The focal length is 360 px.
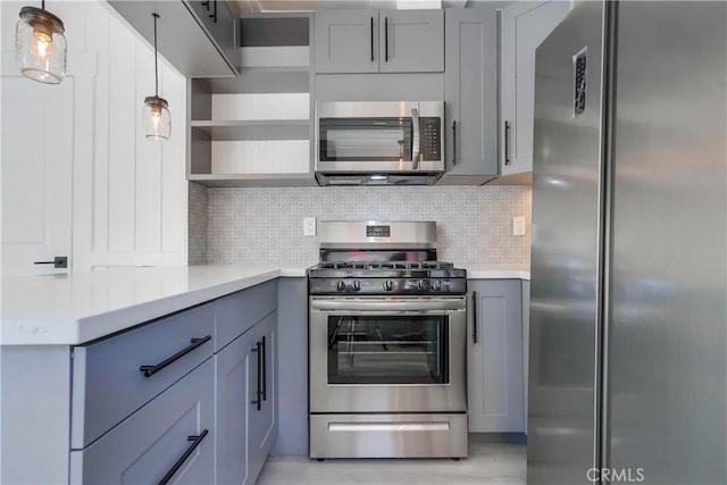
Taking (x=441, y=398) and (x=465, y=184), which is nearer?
(x=441, y=398)

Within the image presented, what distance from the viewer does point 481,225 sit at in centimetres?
231

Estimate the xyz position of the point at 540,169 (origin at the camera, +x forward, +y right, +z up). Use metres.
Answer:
(1.28, 0.63, 0.26)

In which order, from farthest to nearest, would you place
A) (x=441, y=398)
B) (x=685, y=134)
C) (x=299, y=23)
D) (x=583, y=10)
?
(x=299, y=23) > (x=441, y=398) > (x=583, y=10) > (x=685, y=134)

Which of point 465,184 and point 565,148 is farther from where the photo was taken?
point 465,184

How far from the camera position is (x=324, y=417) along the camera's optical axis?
5.59 feet

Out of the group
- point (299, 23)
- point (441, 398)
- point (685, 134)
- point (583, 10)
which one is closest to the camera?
point (685, 134)

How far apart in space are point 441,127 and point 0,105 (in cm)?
245

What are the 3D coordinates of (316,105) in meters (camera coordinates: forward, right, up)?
(1.93, -0.25, 0.74)

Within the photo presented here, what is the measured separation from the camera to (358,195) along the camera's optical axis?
230cm

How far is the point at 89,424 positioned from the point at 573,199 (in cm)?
125

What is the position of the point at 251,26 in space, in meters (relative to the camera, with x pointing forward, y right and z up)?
(2.06, -0.64, 1.24)

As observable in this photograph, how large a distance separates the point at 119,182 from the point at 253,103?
0.91 m

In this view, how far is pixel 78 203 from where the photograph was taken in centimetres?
197

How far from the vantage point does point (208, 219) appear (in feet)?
7.57

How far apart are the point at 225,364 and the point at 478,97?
1818 millimetres

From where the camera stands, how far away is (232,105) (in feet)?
7.52

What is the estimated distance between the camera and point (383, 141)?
1.93 m

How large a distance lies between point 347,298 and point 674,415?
47.1 inches

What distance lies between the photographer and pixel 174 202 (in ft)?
6.55

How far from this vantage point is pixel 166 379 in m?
0.77

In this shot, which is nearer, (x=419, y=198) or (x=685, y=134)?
(x=685, y=134)

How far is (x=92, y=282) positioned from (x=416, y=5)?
2103 millimetres
